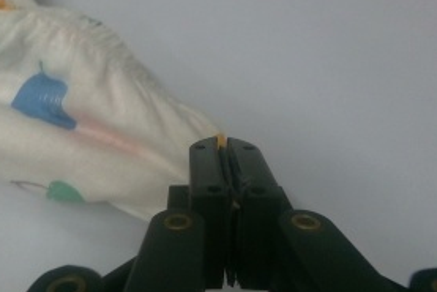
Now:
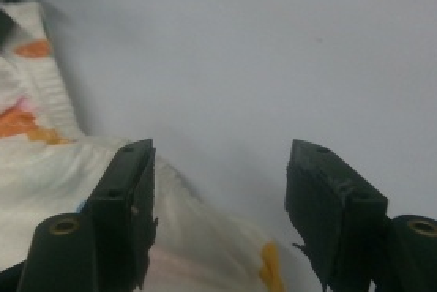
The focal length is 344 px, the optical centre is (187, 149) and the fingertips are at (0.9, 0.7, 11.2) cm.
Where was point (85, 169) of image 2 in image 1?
[27, 39]
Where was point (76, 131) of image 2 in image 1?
[28, 2]
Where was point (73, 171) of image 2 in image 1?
[12, 38]
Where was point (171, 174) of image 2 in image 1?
[124, 54]
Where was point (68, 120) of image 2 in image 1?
out of view
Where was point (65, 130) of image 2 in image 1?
out of view
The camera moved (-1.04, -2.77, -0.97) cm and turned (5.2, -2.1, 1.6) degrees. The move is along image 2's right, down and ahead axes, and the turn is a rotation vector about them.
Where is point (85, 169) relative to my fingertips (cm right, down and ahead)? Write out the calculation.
Match in image 1: (27, 39)
Lens distortion: small
Corrected for the turn = (27, 39) rotated by (-5.2, 2.1, -1.6) degrees = (43, 78)
Shift in y = 78 - 169 = -91 px
Pixels from centre = 78 - 149 = -71 px
Depth = (focal length * move down - pixels from centre * move ahead) / shift = (344 * (-2.77) - (-71) * (-0.97)) / (-91) = (-952.88 - 68.87) / (-91) = -1021.75 / (-91) = 11.2 cm
Right of the camera = (x - centre x) * depth / focal length = (85 - 187) * 11.2 / 344 = -3.3 cm
Down from the camera = (y - centre y) * depth / focal length = (169 - 149) * 11.2 / 344 = 0.7 cm
From the fingertips = (right, down, depth) - fingertips = (-3.3, 0.7, 11.2) - (0.9, 0.7, 11.2) = (-4.2, 0.0, 0.0) cm
Between the fingers? maybe
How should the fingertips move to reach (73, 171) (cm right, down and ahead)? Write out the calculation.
Match in image 1: (12, 38)
Lens distortion: small
Corrected for the turn = (12, 38) rotated by (-5.2, 2.1, -1.6) degrees = (29, 78)
Shift in y = 78 - 171 = -93 px
Pixels from centre = 78 - 149 = -71 px
Depth = (focal length * move down - pixels from centre * move ahead) / shift = (344 * (-2.77) - (-71) * (-0.97)) / (-93) = (-952.88 - 68.87) / (-93) = -1021.75 / (-93) = 11.0 cm
Right of the camera = (x - centre x) * depth / focal length = (73 - 187) * 11.0 / 344 = -3.6 cm
Down from the camera = (y - centre y) * depth / focal length = (171 - 149) * 11.0 / 344 = 0.7 cm
From the fingertips = (right, down, depth) - fingertips = (-3.6, 0.7, 11.0) - (0.9, 0.7, 11.2) = (-4.5, 0.0, -0.2) cm
Between the fingers? maybe
